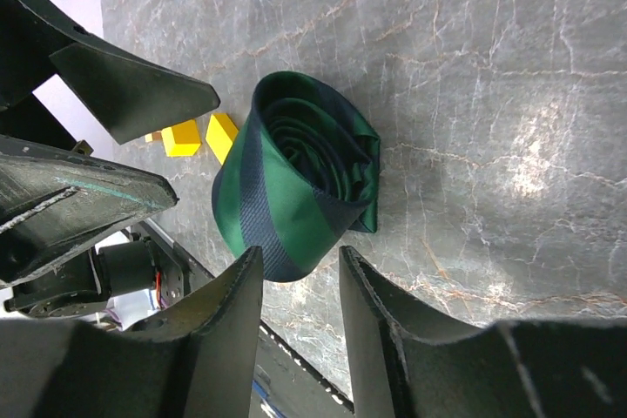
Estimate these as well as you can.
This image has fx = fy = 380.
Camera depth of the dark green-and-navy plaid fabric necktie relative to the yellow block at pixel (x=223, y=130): closer.
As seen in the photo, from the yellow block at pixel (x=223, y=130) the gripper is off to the right.
